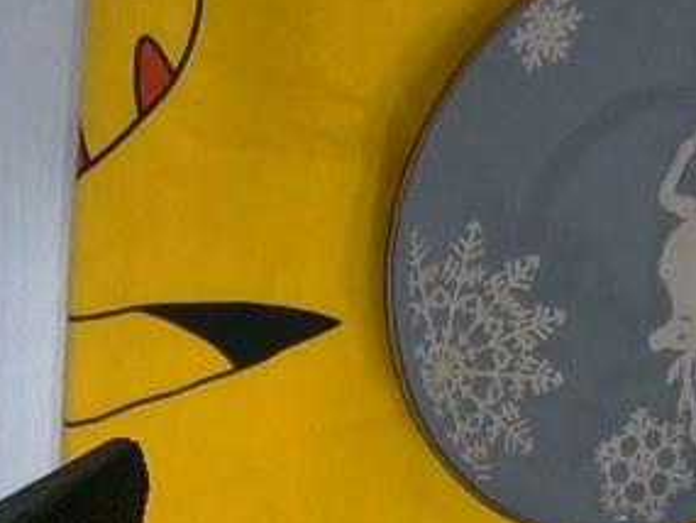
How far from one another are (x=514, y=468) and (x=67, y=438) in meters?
0.147

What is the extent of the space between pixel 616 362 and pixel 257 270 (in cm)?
13.3

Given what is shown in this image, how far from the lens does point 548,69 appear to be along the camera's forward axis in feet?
0.966

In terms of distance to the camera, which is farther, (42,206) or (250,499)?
(250,499)

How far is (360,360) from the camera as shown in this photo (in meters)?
0.312

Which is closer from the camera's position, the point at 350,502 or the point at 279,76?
the point at 279,76

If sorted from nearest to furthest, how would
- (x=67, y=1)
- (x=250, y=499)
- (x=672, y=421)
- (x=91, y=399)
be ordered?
1. (x=67, y=1)
2. (x=91, y=399)
3. (x=250, y=499)
4. (x=672, y=421)

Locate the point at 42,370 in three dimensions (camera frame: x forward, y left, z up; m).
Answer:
(0.289, 0.089, -0.032)

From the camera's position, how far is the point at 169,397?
0.299 metres

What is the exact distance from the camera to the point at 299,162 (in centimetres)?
29.1

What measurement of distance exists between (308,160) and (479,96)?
0.179ft

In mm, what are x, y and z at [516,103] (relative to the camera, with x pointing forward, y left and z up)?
(295, -52, 48)

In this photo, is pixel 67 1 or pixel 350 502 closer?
pixel 67 1

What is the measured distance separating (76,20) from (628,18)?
0.161 meters

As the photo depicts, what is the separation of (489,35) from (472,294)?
0.081 m

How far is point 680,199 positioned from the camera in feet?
1.068

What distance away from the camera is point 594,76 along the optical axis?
30.1 cm

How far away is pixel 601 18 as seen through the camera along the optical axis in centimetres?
29.3

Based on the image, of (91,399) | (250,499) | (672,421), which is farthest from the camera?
(672,421)

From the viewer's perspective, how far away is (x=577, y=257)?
0.320 m

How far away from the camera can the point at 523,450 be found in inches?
12.90

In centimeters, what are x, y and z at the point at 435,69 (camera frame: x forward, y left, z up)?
(29.4, -2.7, 5.7)

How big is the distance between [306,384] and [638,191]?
0.129 metres
